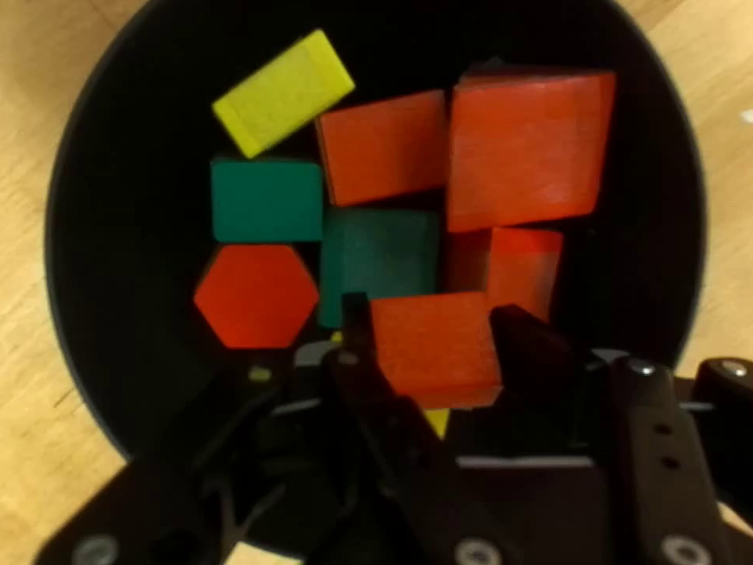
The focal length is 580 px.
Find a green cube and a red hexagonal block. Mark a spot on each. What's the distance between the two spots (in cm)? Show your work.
Green cube: pixel (382, 252), depth ≈ 18.2 cm
Red hexagonal block: pixel (256, 297), depth ≈ 18.0 cm
Gap in the image plane ≈ 4.2 cm
Depth gap = 18.2 - 18.0 = 0.2 cm
Distance = √(gap in the image plane² + depth gap²) = √(4.2² + 0.2²) = 4.2 cm
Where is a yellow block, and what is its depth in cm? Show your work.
Location: (285, 92)
Edge pixels: (229, 134), (338, 57)
Size in pixels = √((338 - 229)² + (134 - 57)²) = 133 px
Actual size ≈ 3.7 cm
Distance = focal length × actual size / size in pixels = 580 × 3.7 / 133 = 16.1 cm
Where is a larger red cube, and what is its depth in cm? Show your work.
Location: (528, 149)
Edge pixels: (527, 223), (533, 71)
Size in pixels = √((533 - 527)² + (223 - 71)²) = 152 px
Actual size ≈ 4.1 cm
Distance = focal length × actual size / size in pixels = 580 × 4.1 / 152 = 15.6 cm
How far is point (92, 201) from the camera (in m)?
0.154
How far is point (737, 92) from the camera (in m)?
0.207
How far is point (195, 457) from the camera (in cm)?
9.3
